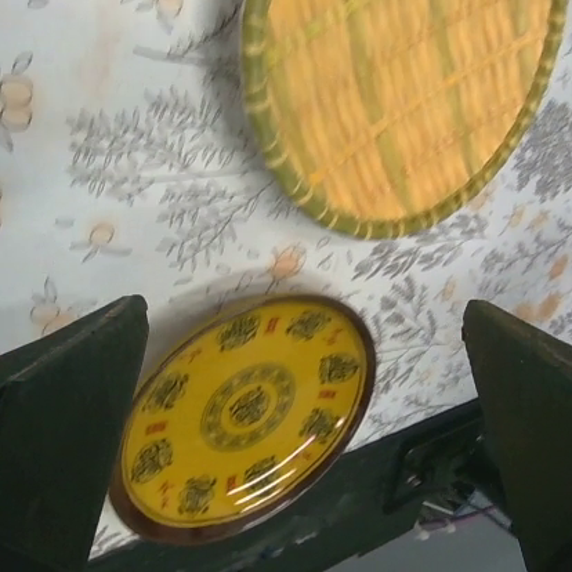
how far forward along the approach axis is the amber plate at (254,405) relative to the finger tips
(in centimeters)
3.6
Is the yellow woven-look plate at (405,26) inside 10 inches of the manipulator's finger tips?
Yep
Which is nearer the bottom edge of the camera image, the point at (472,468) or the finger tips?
The point at (472,468)
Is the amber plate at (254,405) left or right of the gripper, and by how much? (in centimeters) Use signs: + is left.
2.8
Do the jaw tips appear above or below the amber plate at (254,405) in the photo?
Above
